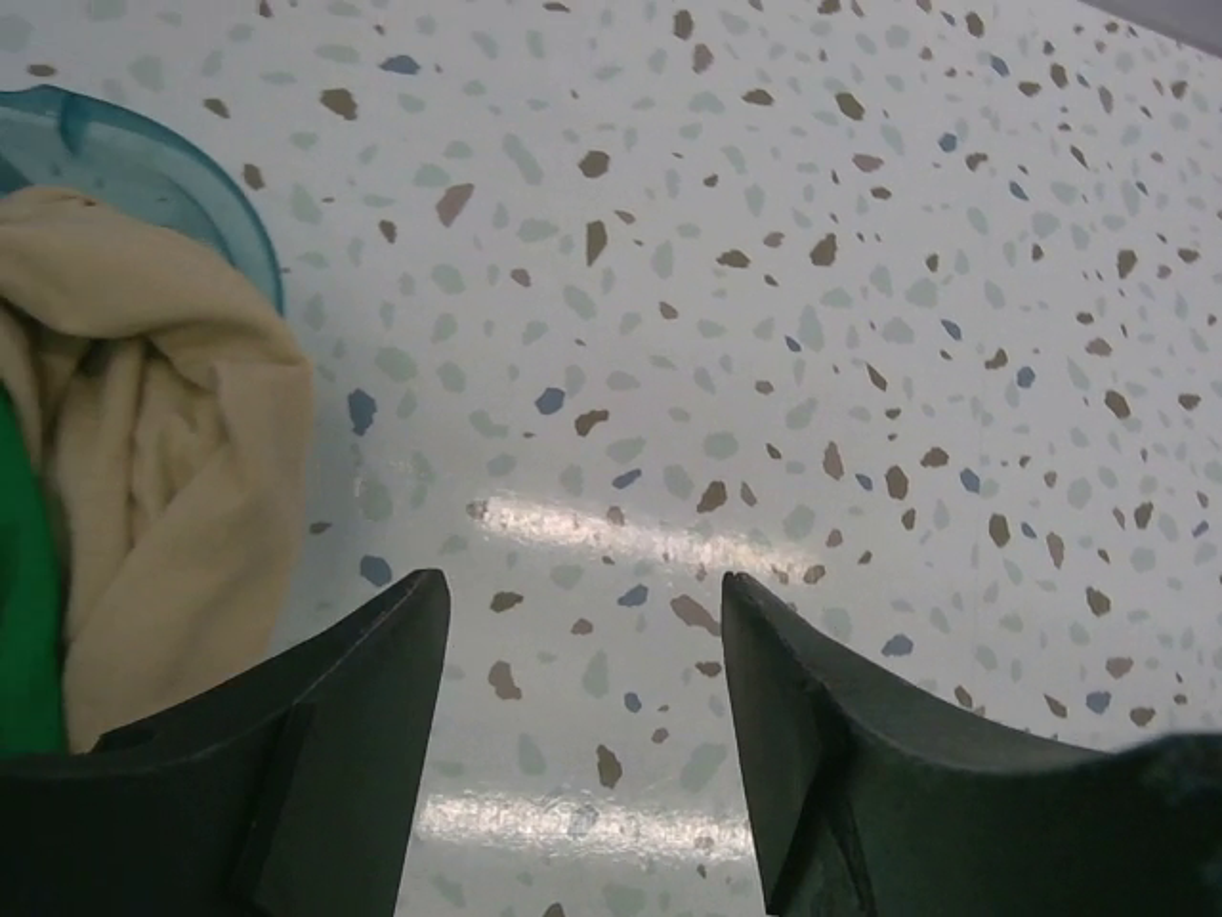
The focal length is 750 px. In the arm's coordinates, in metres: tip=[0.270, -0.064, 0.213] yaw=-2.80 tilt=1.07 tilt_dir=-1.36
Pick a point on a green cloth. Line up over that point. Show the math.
Green cloth: pixel (31, 705)
Where the gripper would land: (492, 608)
Error right in the image ≈ -0.135 m
Error up in the image ≈ -0.031 m
Image right, in the arm's axes = (cos(yaw), sin(yaw)) = (cos(-2.80), sin(-2.80)) = (-0.942, -0.335)
Image up, in the arm's axes = (-sin(yaw), cos(yaw)) = (0.335, -0.942)
Move = error right × image right + error up × image up = -0.135 × (-0.942, -0.335) + (-0.031) × (0.335, -0.942) = (0.117, 0.074) m
New position = tip + move = (0.270, -0.064) + (0.117, 0.074) = (0.387, 0.010) m
Distance to move = √(0.117² + 0.074²) = 0.138 m
Lined up already (within 0.02 m)? 0.138 ≥ 0.02, so no
